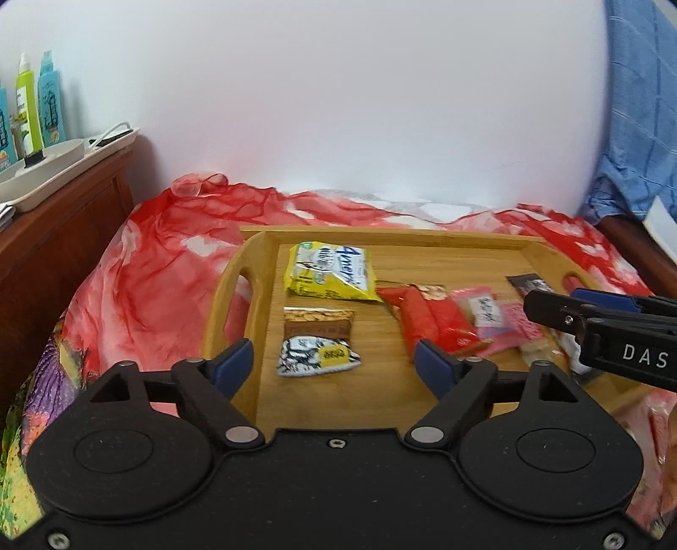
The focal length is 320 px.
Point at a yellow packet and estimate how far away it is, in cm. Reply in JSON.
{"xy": [330, 273], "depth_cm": 26.3}
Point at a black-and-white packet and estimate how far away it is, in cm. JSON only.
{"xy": [315, 356], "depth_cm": 20.0}
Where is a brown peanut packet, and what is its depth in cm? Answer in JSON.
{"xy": [317, 324], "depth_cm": 22.6}
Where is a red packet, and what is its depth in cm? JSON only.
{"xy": [432, 322], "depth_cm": 20.6}
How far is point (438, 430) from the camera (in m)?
0.061
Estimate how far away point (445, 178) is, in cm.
56.1
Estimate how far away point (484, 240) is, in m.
0.351
